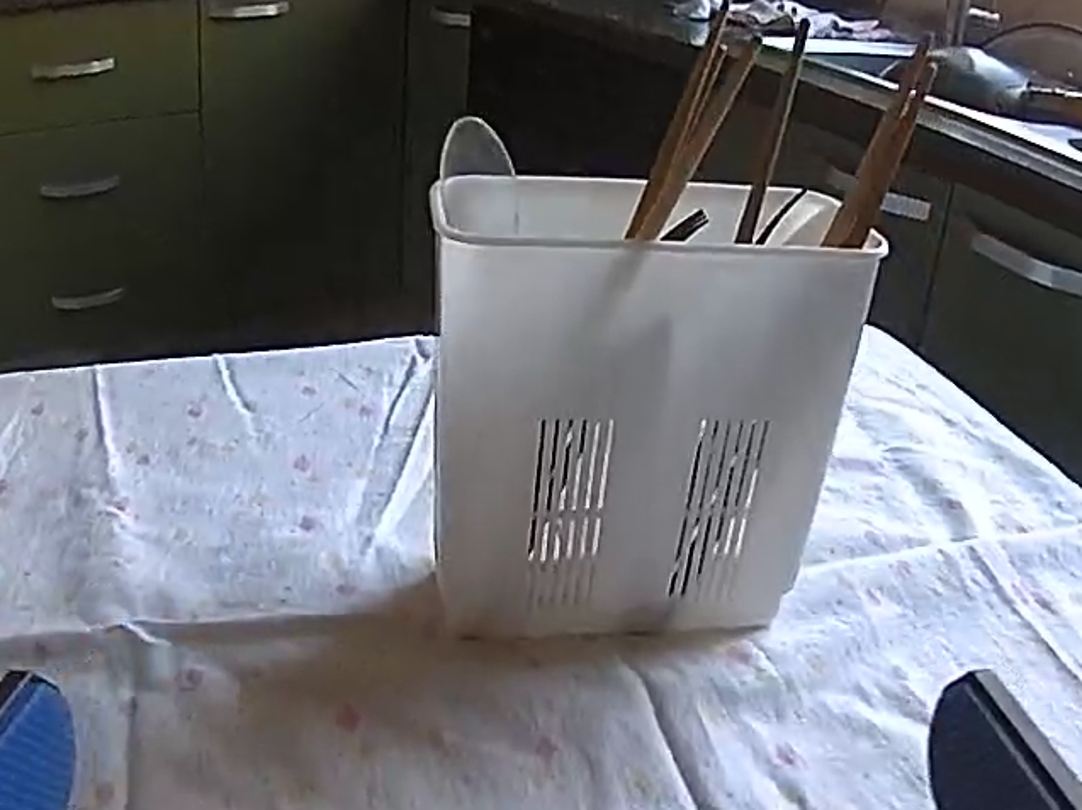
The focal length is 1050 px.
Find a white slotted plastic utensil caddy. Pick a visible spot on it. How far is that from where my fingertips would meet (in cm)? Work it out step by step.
Where the fingertips would meet: pixel (497, 669), depth ≈ 13.1 cm
White slotted plastic utensil caddy: pixel (654, 406), depth ≈ 33.3 cm
Ahead = object depth - fingertip depth = 33.3 - 13.1 = 20.2 cm
Right of the fingertips ≈ 5.0 cm
Down from the fingertips ≈ -3.2 cm
Straight-line distance = √(ahead² + right² + down²) = √(20.2² + 5.0² + (-3.2)²) = 21.1 cm
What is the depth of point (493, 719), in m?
0.341
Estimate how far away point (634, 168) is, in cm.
130.7
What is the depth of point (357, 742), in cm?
32.9
